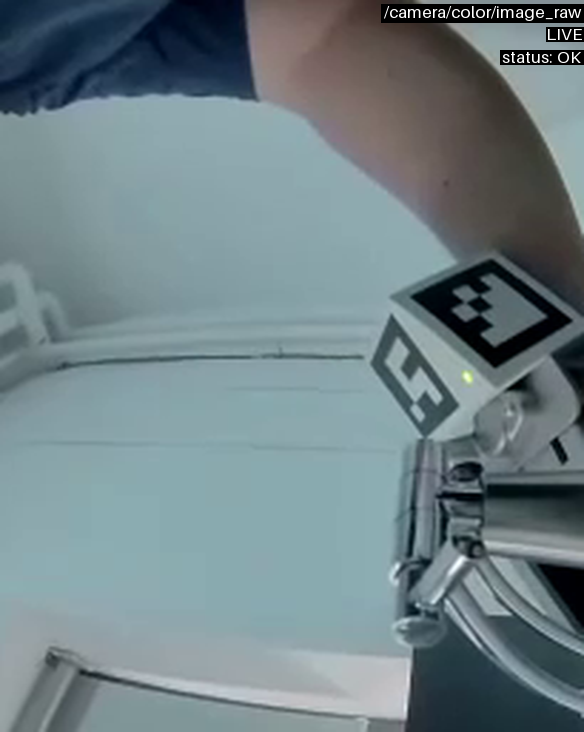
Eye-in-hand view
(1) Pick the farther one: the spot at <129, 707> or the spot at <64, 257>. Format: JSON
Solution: {"result": "spot at <64, 257>"}
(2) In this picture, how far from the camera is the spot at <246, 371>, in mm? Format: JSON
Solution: {"result_mm": 1500}
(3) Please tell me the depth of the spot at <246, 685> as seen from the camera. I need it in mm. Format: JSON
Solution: {"result_mm": 618}
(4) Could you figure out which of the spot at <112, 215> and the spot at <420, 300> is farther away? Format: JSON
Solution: {"result": "spot at <112, 215>"}
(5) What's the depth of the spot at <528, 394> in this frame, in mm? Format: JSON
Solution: {"result_mm": 164}
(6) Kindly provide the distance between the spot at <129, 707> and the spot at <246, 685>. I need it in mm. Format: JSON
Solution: {"result_mm": 265}
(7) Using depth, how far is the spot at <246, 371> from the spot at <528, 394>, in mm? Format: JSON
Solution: {"result_mm": 1359}
